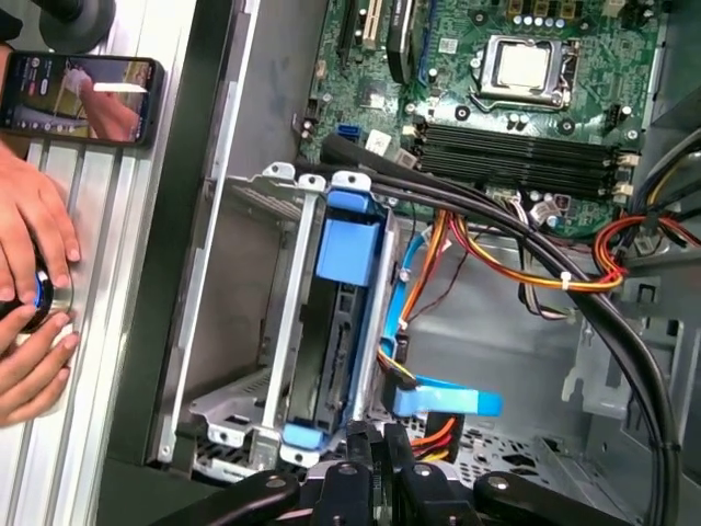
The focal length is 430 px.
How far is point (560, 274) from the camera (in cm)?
23.4
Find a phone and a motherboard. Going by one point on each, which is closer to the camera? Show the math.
Phone: pixel (95, 99), depth ≈ 38.6 cm
Motherboard: pixel (507, 98), depth ≈ 31.8 cm
Compare the depths: 31.8 < 38.6
Closer: motherboard
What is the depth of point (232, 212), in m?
0.257
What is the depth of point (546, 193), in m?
0.308
